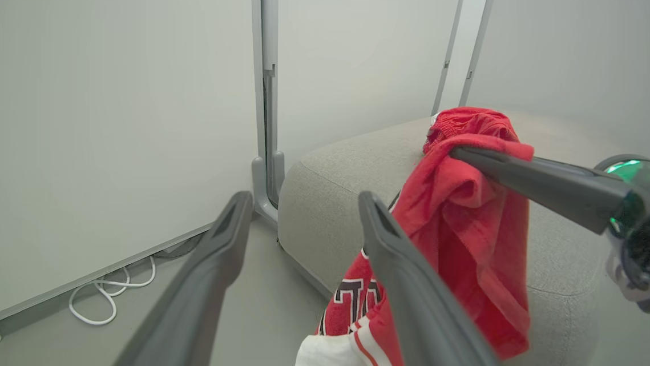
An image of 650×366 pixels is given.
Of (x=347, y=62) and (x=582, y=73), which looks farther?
(x=582, y=73)

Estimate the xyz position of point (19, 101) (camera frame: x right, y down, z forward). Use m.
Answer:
(-0.521, -0.139, 0.426)

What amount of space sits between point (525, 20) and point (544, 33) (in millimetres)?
99

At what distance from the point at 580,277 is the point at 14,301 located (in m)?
0.98

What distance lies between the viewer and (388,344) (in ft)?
0.65

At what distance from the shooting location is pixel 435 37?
130.3cm

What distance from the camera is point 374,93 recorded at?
3.732 feet

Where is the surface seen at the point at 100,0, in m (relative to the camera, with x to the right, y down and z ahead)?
(-0.400, -0.327, 0.456)

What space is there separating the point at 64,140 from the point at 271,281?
548 mm

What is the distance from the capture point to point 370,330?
0.667 ft

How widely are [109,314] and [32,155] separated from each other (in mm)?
386

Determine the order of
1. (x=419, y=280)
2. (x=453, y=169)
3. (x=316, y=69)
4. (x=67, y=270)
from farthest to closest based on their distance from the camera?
1. (x=316, y=69)
2. (x=67, y=270)
3. (x=453, y=169)
4. (x=419, y=280)

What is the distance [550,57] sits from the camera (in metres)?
1.15

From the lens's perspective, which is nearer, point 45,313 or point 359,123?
point 45,313

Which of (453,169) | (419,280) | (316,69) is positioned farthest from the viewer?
(316,69)

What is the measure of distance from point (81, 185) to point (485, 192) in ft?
2.31

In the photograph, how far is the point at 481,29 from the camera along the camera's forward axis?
1317 millimetres

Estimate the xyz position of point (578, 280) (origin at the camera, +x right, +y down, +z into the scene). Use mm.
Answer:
(302, 115, 328)

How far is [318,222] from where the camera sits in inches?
21.31

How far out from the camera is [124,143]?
0.57 m

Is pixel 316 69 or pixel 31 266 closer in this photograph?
pixel 31 266

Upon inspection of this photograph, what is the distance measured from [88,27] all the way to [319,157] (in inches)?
19.28

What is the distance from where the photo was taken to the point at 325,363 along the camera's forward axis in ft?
0.73
